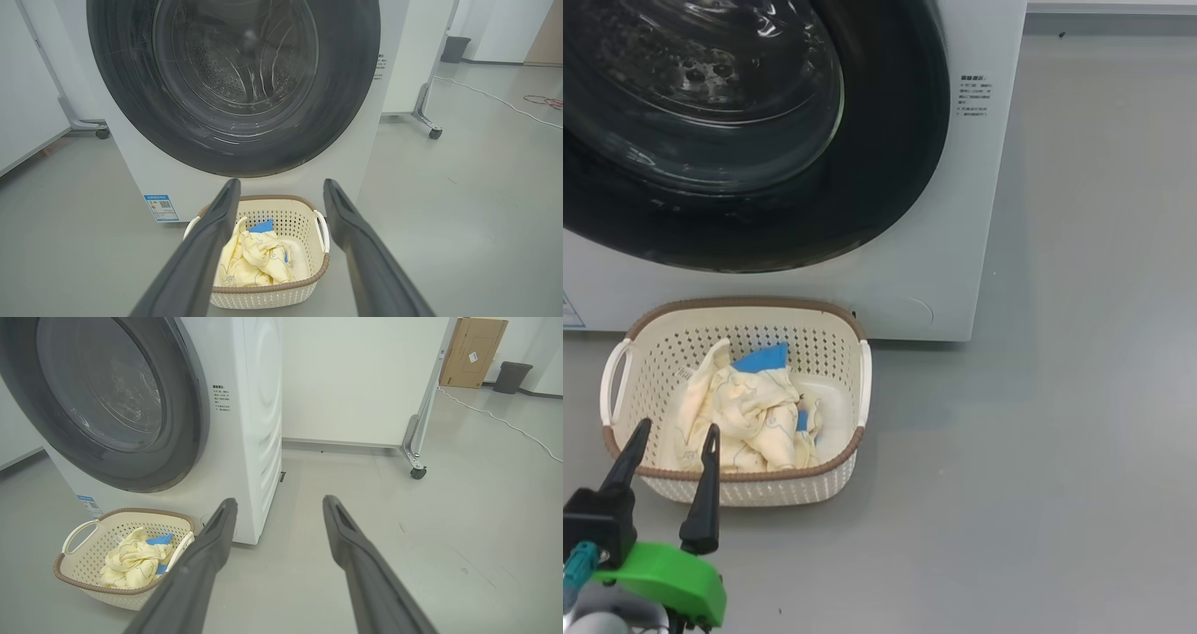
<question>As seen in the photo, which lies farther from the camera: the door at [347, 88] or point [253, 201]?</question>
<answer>point [253, 201]</answer>
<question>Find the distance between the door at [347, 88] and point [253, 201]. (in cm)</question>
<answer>35 cm</answer>
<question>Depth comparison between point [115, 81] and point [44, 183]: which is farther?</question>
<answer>point [44, 183]</answer>
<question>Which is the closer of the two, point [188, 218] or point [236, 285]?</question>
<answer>point [236, 285]</answer>
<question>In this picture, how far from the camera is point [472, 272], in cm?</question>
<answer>51 cm</answer>
